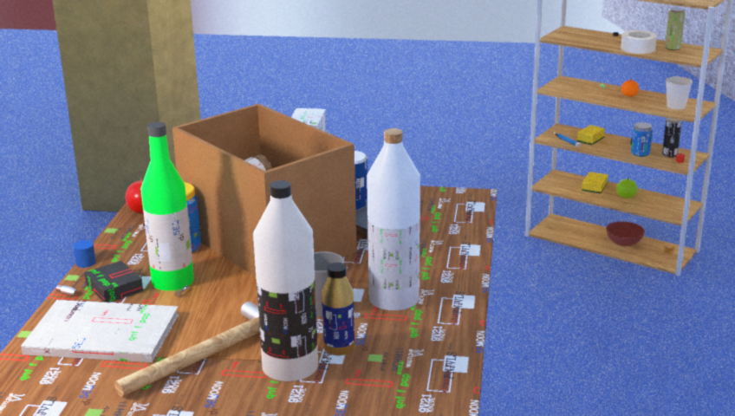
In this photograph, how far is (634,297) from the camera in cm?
355.0

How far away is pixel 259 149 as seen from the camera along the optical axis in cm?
215.5

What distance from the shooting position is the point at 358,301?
72.60 inches

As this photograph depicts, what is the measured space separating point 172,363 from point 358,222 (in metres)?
0.577

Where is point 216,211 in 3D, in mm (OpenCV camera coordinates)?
(-282, 6, 1971)

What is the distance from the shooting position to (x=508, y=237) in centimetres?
397.3

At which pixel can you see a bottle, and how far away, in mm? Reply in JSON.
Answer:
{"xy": [286, 289], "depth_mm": 1555}

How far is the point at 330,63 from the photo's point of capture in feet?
19.603

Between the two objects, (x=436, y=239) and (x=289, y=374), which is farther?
(x=436, y=239)

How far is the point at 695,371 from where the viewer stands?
3150 mm

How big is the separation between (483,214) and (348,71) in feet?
12.401

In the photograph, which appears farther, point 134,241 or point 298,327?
point 134,241

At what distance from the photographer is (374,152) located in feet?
15.592

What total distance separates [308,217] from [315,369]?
13.65 inches

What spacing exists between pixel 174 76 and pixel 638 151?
5.923 ft

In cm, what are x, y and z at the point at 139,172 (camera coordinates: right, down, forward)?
(-88.9, -13.7, 412.9)

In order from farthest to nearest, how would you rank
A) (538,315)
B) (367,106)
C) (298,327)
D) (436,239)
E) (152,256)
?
1. (367,106)
2. (538,315)
3. (436,239)
4. (152,256)
5. (298,327)

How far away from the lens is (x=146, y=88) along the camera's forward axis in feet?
13.038
